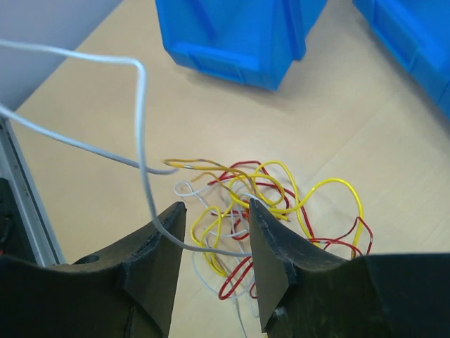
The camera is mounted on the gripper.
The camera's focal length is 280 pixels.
Q1. In image terms, is the blue bin located at (242, 41) left of the end effector? Return a boolean.
A1. False

Q2. How far away from the viewer does the blue bin located at (242, 41) sit? Give it in inches. Roughly is fine. Just the number.
A2. 14

